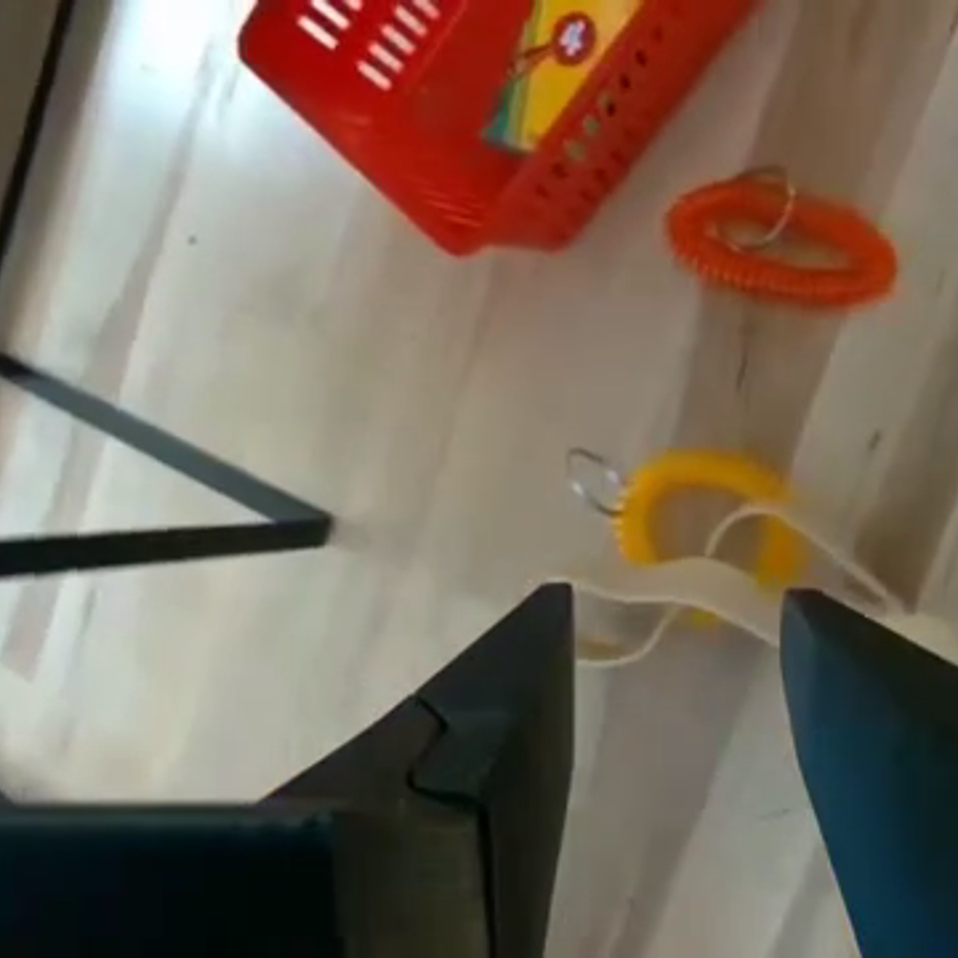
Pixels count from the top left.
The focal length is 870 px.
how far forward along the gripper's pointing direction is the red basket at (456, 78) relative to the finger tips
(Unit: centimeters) 22.3 cm
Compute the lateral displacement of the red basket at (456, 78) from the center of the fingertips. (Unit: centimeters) 5.7 cm left
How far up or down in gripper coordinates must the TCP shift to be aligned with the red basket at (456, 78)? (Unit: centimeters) 8.6 cm up
